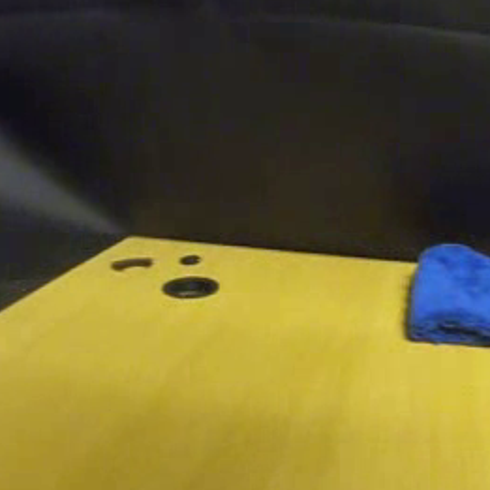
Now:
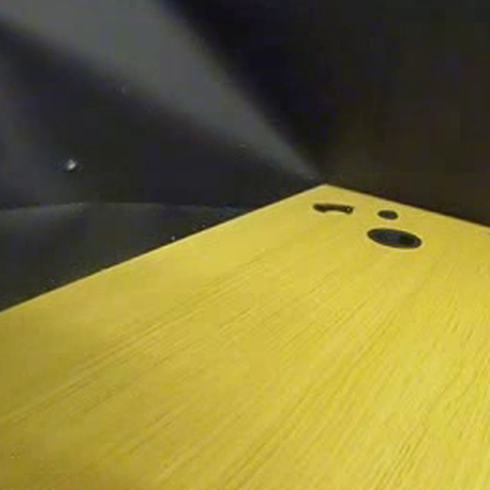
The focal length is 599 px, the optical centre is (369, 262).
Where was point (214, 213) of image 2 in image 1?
[21, 286]
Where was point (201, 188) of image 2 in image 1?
[4, 264]
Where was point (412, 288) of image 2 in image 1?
[212, 337]
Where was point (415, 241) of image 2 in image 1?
[213, 286]
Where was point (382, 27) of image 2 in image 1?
[139, 66]
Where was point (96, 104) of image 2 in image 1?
out of view
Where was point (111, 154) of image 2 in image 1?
out of view
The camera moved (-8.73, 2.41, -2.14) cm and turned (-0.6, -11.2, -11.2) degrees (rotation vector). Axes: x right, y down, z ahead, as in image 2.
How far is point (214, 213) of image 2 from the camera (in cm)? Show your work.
In image 1: (21, 286)
Lens distortion: too large to triangulate
Estimated depth ≈ 73.9 cm
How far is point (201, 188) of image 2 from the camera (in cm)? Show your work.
In image 1: (4, 264)
Lens distortion: too large to triangulate
Estimated depth ≈ 72.1 cm
